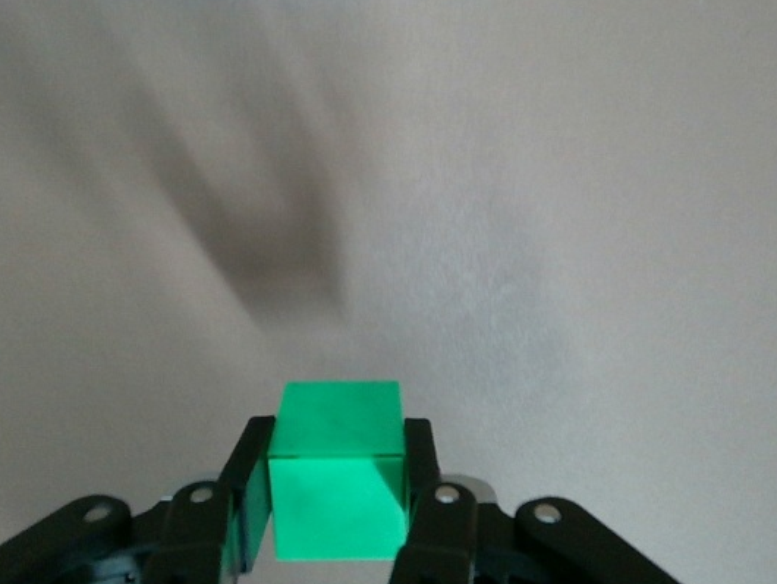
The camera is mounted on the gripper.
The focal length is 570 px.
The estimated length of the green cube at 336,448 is 1.8 inches.
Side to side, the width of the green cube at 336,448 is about 1.3 inches.
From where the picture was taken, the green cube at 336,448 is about 5.5 inches away.
